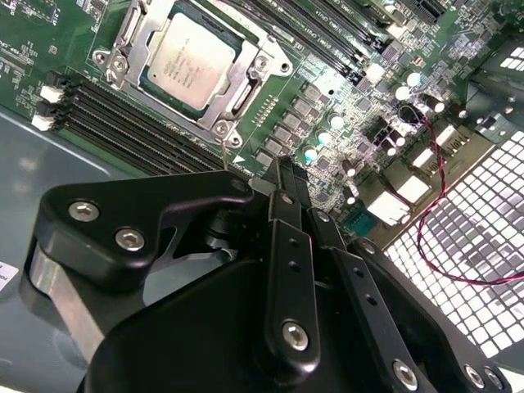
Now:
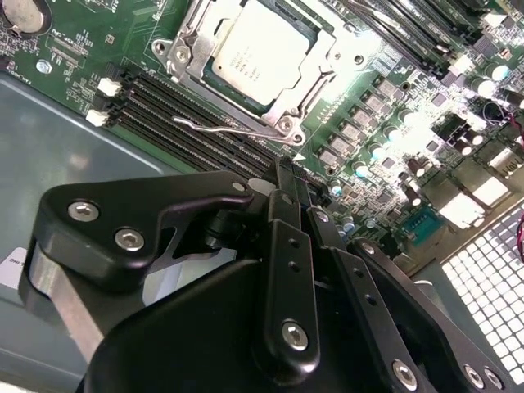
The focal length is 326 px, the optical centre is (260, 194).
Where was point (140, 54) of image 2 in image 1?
[82, 63]
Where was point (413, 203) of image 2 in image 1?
[348, 202]
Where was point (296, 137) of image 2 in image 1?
[234, 139]
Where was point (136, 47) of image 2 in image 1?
[78, 57]
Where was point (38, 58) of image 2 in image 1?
out of view
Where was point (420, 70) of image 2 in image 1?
[342, 77]
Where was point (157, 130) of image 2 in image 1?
[104, 134]
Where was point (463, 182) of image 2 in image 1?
[391, 182]
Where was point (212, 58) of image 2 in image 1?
[147, 67]
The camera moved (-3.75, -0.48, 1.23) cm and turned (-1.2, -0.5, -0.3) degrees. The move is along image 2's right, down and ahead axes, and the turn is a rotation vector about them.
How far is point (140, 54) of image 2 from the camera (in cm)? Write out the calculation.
Match in image 1: (82, 63)
Lens distortion: small
Without the rotation = (82, 63) rotated by (1.2, 0.5, 0.3) degrees = (85, 55)
Shift in x = 85 - 140 = -55 px
Pixels from centre = 85 - 260 = -175 px
Depth = (focal length * move right - pixels from centre * move ahead) / shift = (326 * (-3.75) - (-175) * 1.23) / (-55) = (-1222.5 - (-215.25)) / (-55) = -1007.25 / (-55) = 18.3 cm
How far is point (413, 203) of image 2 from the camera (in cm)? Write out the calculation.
Match in image 1: (348, 202)
Lens distortion: small
Without the rotation = (348, 202) rotated by (1.2, 0.5, 0.3) degrees = (351, 196)
Shift in x = 351 - 413 = -62 px
Pixels from centre = 351 - 260 = 91 px
Depth = (focal length * move right - pixels from centre * move ahead) / shift = (326 * (-3.75) - 91 * 1.23) / (-62) = (-1222.5 - 111.93) / (-62) = -1334.43 / (-62) = 21.5 cm
